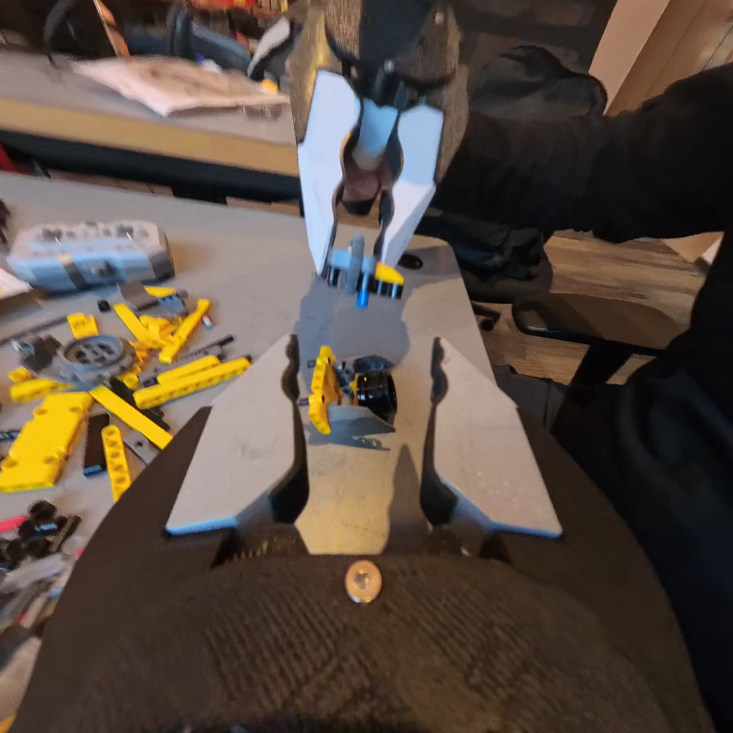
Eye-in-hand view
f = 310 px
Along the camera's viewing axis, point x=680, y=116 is 25.0cm out.
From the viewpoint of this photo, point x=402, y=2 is 16.0cm away.
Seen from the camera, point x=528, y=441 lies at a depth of 7.9cm.
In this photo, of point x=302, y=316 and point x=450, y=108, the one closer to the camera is point x=450, y=108.
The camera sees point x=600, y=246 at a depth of 225.5cm.
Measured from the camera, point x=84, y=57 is 53.3cm away.
